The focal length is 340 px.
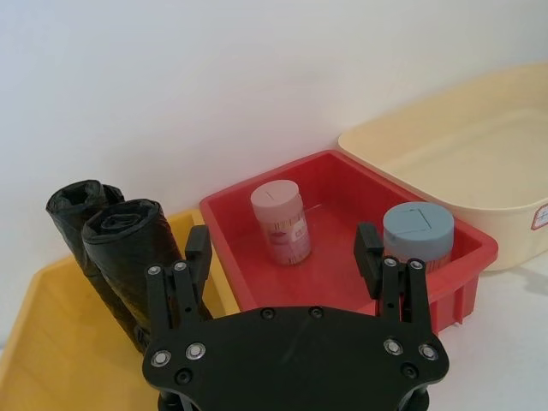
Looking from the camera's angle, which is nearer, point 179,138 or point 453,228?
point 453,228

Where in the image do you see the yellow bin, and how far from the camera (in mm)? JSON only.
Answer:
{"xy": [51, 342], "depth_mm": 326}

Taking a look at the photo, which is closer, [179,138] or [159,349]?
[159,349]

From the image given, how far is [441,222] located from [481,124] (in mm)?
397

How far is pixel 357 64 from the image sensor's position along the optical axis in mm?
445

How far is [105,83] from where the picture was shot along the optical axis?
31.7 centimetres

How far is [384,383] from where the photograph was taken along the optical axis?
0.096 m

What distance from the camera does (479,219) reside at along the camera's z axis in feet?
0.917

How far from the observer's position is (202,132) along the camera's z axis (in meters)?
0.376

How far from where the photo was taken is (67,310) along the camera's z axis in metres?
0.381

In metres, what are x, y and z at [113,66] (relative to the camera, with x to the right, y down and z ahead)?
(-0.151, -0.133, 0.315)

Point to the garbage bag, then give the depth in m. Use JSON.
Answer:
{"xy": [129, 235], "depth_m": 0.184}

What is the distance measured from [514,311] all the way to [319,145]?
0.284 meters

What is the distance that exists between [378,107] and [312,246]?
0.232 m

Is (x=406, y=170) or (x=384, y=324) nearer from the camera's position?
(x=384, y=324)

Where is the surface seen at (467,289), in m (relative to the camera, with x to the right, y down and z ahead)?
(0.153, 0.065, 0.263)

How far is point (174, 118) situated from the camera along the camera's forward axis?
1.170ft

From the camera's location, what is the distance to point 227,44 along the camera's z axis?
0.359 metres

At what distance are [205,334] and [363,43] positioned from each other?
438 millimetres
